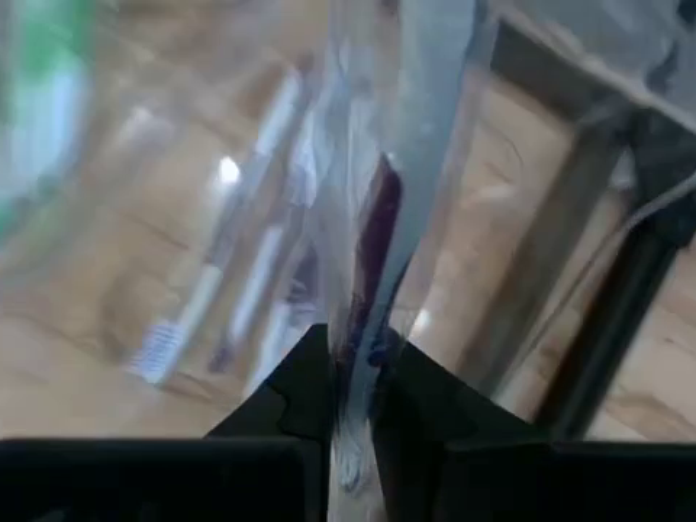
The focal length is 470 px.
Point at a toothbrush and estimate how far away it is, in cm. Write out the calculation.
Position in the image: (170, 334)
Opposite edges: (146, 379), (304, 87)
Span in pixels = sqrt((304 - 146)**2 + (379 - 87)**2) = 332 px
True span ~ 17.3 cm
Distance from the camera = focal length * true span / span in pixels = 470 * 17.3 / 332 = 24.5 cm
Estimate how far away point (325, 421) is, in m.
0.07
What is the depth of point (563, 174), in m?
0.27
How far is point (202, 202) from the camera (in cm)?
24.7
